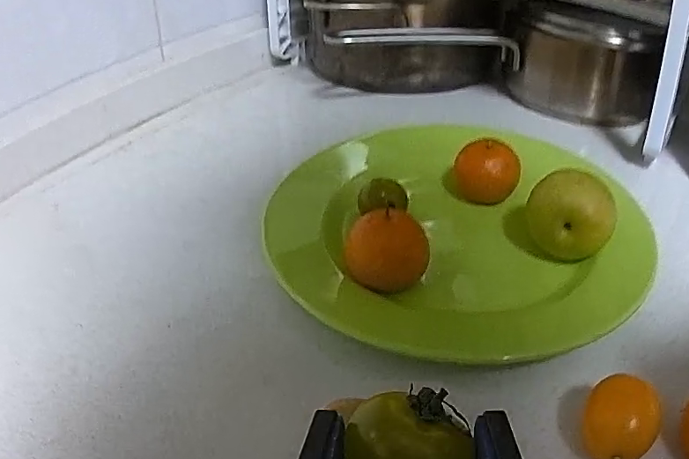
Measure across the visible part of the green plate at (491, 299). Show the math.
Real size ≈ 21.3 cm
Edge pixels: (264, 218), (655, 270)
Size in the image = √((655 - 264)² + (270 - 218)²) = 394 px
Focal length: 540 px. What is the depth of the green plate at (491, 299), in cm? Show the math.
Distance = focal length × real size / size in the image = 540 × 21.3 / 394 = 29.2 cm
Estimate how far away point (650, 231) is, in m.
0.290
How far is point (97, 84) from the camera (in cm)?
39.7
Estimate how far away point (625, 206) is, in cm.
31.1
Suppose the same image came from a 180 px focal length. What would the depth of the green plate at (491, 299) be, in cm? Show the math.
Distance = focal length × real size / size in the image = 180 × 21.3 / 394 = 9.7 cm
